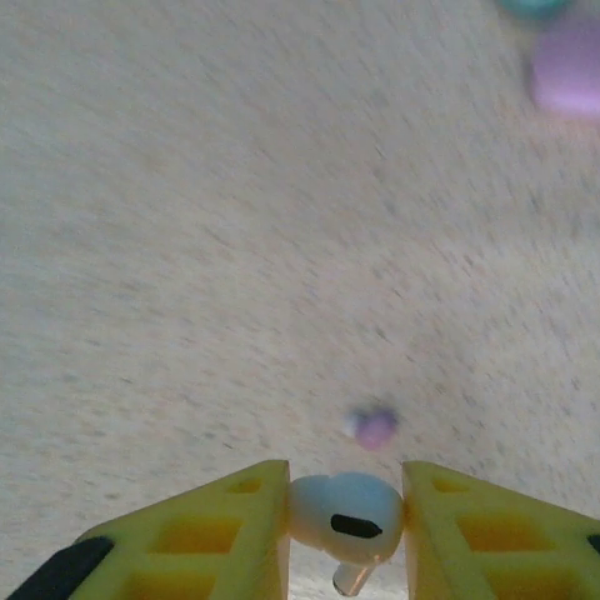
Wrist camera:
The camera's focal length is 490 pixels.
**Question:** Determine whether the white earbud at pixel (346, 515) is wider than 0.3 inches. Reply YES or NO.
**Answer:** YES.

